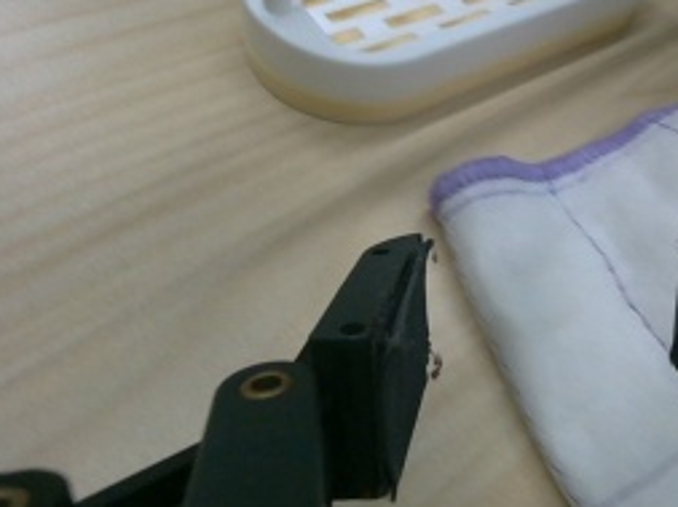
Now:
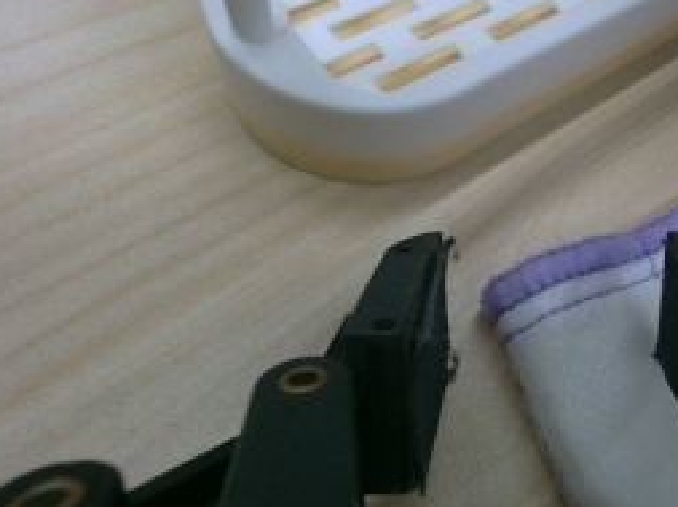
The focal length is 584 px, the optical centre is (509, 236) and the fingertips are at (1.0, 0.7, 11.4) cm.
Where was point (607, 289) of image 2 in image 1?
[516, 190]
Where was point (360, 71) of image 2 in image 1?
[348, 44]
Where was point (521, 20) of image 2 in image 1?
[464, 20]
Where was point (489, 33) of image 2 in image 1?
[440, 27]
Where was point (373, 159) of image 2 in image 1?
[354, 103]
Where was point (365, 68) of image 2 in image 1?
[351, 42]
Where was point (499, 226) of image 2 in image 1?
[442, 158]
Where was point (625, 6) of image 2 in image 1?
[541, 12]
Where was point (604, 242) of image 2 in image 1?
[515, 164]
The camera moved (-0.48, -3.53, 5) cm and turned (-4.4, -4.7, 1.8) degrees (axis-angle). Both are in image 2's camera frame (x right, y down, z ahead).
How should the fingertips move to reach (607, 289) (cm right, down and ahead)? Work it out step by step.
Match in image 1: (516, 190)
Lens distortion: small
With the camera's turn undone = (516, 190) rotated by (4.4, 4.7, -1.8) degrees = (562, 143)
Shift in y = 143 − 289 = -146 px
Pixels from centre = 143 − 236 = -93 px
Depth = (focal length × move down − pixels from centre × move ahead) / shift = (584 × (-3.53) − (-93) × 5) / (-146) = (-2061.52 − (-465)) / (-146) = -1596.52 / (-146) = 10.9 cm
Right of the camera = (x − centre x) × depth / focal length = (607 − 509) × 10.9 / 584 = 1.8 cm
Down from the camera = (y − centre y) × depth / focal length = (289 − 236) × 10.9 / 584 = 1.0 cm
From the fingertips = (right, down, depth) − fingertips = (1.8, 1.0, 10.9) − (1.0, 0.7, 11.4) = (0.8, 0.3, -0.5) cm
Is that point where the fingertips would close? yes
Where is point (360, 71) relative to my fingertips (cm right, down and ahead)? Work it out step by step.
Match in image 1: (348, 44)
Lens distortion: small
With the camera's turn undone = (348, 44) rotated by (4.4, 4.7, -1.8) degrees = (388, 2)
Shift in y = 2 − 71 = -69 px
Pixels from centre = 2 − 236 = -234 px
Depth = (focal length × move down − pixels from centre × move ahead) / shift = (584 × (-3.53) − (-234) × 5) / (-69) = (-2061.52 − (-1170)) / (-69) = -891.52 / (-69) = 12.9 cm
Right of the camera = (x − centre x) × depth / focal length = (360 − 509) × 12.9 / 584 = -3.3 cm
Down from the camera = (y − centre y) × depth / focal length = (71 − 236) × 12.9 / 584 = -3.6 cm
From the fingertips = (right, down, depth) − fingertips = (-3.3, -3.6, 12.9) − (1.0, 0.7, 11.4) = (-4.3, -4.3, 1.5) cm
Is that point where the fingertips would close? no
